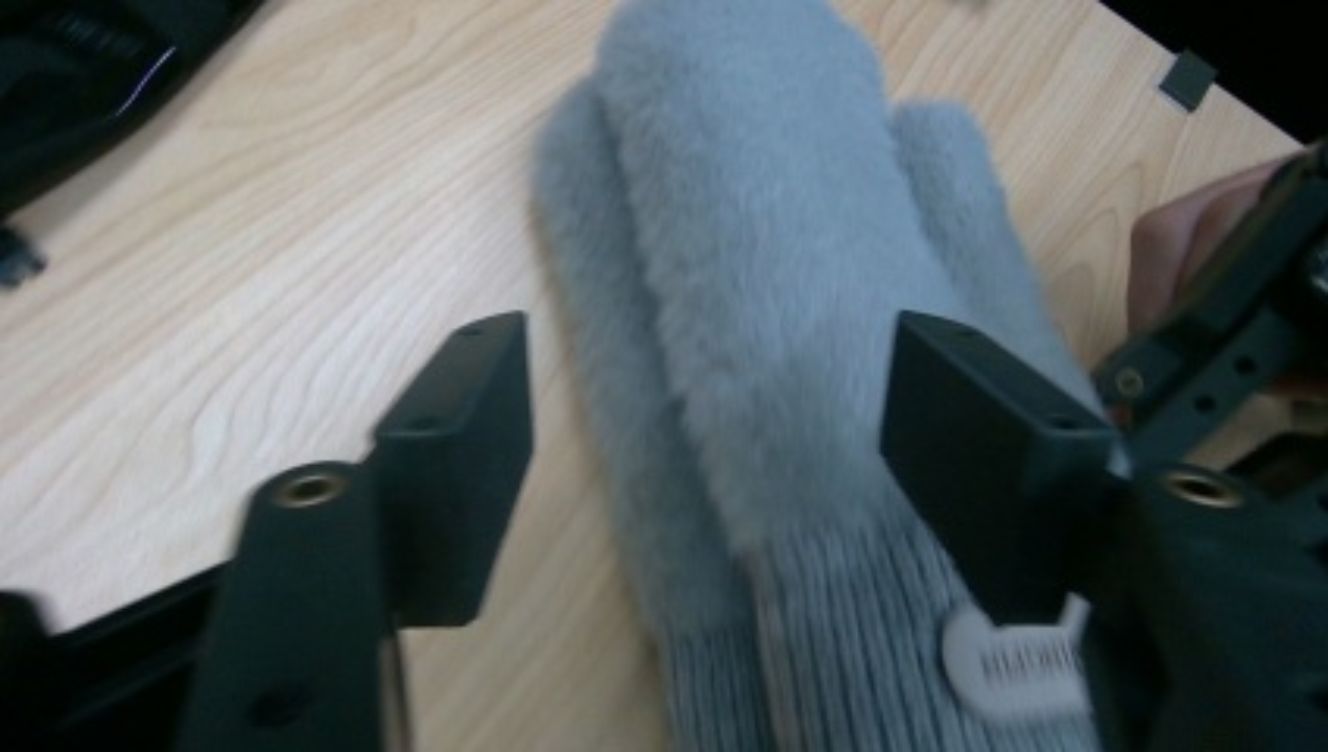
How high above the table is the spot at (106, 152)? about 0.0 centimeters
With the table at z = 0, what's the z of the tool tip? about 7.9 centimeters
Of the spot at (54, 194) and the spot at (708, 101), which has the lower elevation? the spot at (54, 194)
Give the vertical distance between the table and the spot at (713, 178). about 4.3 centimeters
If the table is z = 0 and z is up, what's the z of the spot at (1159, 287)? about 6.4 centimeters
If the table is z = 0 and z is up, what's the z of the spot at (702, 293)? about 3.6 centimeters
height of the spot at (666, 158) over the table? about 3.8 centimeters
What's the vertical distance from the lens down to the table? about 16.9 centimeters
